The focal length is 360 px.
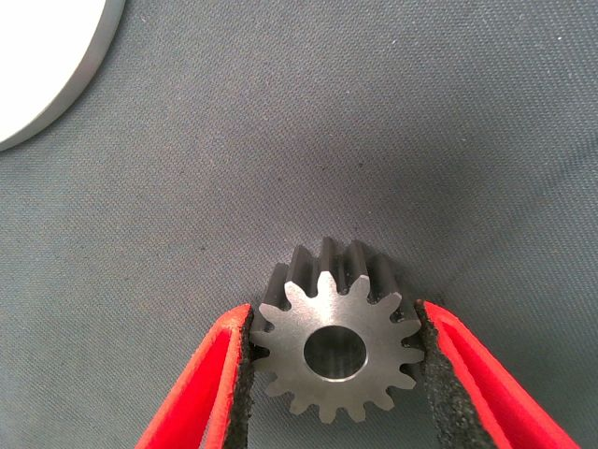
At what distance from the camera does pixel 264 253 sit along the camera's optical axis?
10.6 cm

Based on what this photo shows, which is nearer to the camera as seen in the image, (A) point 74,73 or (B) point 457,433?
(B) point 457,433

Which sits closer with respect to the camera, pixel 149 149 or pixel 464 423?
pixel 464 423

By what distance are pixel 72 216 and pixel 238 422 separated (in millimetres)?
81

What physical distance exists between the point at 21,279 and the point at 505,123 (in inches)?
5.94

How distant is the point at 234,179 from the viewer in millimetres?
100

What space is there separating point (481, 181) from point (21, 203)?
0.436 ft

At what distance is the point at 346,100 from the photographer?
0.302 ft

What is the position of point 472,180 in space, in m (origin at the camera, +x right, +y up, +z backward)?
(0.045, 0.014, -0.095)

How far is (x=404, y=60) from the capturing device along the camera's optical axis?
88 mm

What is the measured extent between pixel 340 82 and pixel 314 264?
0.048 meters

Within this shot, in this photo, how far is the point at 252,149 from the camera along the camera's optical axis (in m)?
0.098

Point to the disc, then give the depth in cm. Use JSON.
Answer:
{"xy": [47, 56], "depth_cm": 8.8}

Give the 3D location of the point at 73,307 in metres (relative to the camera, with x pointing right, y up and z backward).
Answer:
(-0.074, -0.025, -0.116)

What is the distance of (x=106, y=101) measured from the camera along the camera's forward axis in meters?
0.097

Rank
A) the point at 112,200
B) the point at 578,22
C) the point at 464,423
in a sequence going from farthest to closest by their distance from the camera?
1. the point at 112,200
2. the point at 578,22
3. the point at 464,423

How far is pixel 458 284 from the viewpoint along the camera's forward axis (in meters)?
0.103

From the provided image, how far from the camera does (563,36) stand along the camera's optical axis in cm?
8.4
